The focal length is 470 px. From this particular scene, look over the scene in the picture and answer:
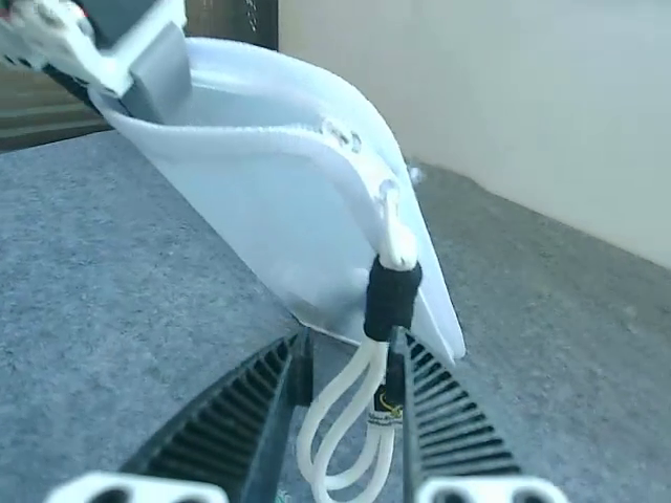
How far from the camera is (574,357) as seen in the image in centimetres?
32.6

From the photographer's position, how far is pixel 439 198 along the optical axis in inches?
20.34

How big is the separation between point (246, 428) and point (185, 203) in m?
0.41

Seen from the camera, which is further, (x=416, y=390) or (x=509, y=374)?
(x=509, y=374)

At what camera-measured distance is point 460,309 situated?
36.1 centimetres

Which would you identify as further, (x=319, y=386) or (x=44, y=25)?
(x=319, y=386)

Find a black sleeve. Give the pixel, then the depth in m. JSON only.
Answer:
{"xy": [390, 299], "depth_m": 0.145}

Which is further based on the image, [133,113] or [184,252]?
[184,252]

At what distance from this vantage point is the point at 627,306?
0.38 m

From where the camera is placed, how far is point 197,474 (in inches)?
3.11

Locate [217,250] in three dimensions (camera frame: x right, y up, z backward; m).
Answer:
(-0.111, 0.001, -0.402)

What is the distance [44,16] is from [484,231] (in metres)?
0.41

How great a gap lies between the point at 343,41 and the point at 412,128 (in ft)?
0.50

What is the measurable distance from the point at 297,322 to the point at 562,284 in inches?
8.89

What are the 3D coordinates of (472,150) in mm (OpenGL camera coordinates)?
(141, 115, -536)

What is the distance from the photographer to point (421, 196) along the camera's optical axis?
20.32 inches

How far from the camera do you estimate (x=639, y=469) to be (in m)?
0.26

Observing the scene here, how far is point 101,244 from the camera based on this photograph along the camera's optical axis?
0.40 metres
